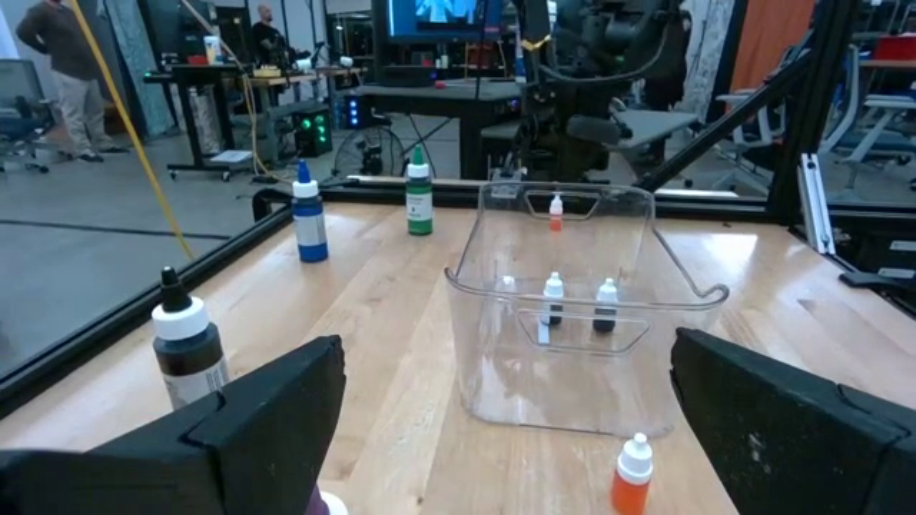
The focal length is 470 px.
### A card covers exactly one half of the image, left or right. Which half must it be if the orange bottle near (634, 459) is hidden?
right

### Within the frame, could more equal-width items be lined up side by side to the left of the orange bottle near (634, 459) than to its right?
yes

